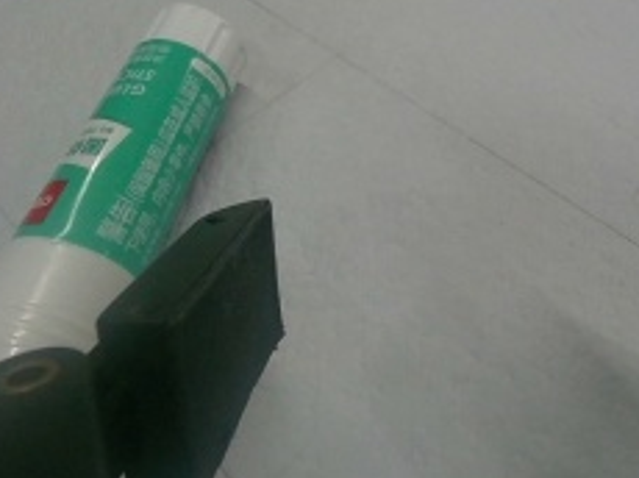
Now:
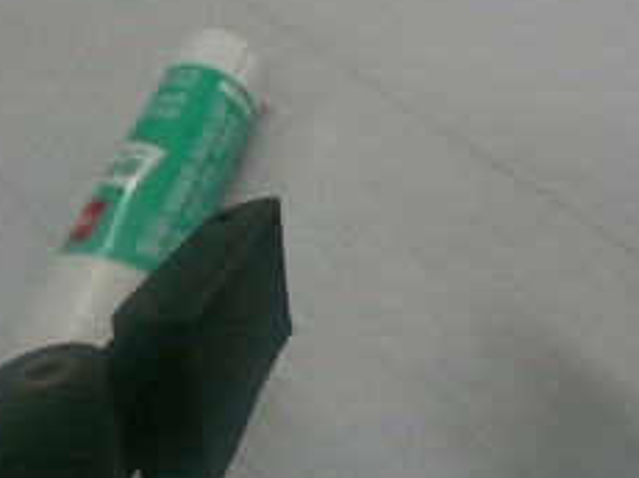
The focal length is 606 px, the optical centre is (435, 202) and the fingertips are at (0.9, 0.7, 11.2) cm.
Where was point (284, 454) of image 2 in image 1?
[256, 450]
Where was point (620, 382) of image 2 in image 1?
[613, 373]
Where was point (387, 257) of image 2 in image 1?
[368, 242]
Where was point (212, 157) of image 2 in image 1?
[182, 136]
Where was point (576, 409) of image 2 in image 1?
[566, 402]
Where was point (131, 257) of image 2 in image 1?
[91, 240]
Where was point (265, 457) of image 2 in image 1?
[236, 453]
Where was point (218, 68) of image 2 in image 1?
[189, 43]
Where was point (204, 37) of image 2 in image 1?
[175, 11]
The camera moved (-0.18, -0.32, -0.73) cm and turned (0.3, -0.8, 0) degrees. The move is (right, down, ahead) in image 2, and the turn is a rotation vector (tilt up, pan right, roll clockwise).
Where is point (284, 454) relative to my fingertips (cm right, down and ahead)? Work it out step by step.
In image 1: (256, 450)
Lens distortion: small
Corrected for the turn = (256, 450) rotated by (-0.3, 0.8, 0) degrees = (265, 453)
Shift in x = 265 - 284 = -19 px
Pixels from centre = 265 - 435 = -170 px
Depth = (focal length * move right - pixels from centre * move ahead) / shift = (606 * (-0.18) - (-170) * (-0.73)) / (-19) = (-109.08 - 124.1) / (-19) = -233.18 / (-19) = 12.3 cm
Right of the camera = (x - centre x) * depth / focal length = (284 - 435) * 12.3 / 606 = -3.1 cm
Down from the camera = (y - centre y) * depth / focal length = (454 - 202) * 12.3 / 606 = 5.1 cm
From the fingertips = (right, down, depth) - fingertips = (-3.1, 5.1, 12.3) - (0.9, 0.7, 11.2) = (-4.0, 4.4, 1.1) cm
Is that point where the fingertips would close? no
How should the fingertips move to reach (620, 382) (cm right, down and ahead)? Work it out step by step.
In image 1: (613, 373)
Lens distortion: small
Corrected for the turn = (613, 373) rotated by (-0.3, 0.8, 0) degrees = (623, 377)
Shift in y = 377 - 382 = -5 px, too small to triangulate
Depth by eye ≈ 13.2 cm
Right of the camera = (x - centre x) * depth / focal length = (620 - 435) * 13.2 / 606 = 4.0 cm
Down from the camera = (y - centre y) * depth / focal length = (382 - 202) * 13.2 / 606 = 3.9 cm
From the fingertips = (right, down, depth) - fingertips = (4.0, 3.9, 13.2) - (0.9, 0.7, 11.2) = (3.1, 3.2, 2.0) cm
Is that point where the fingertips would close? no
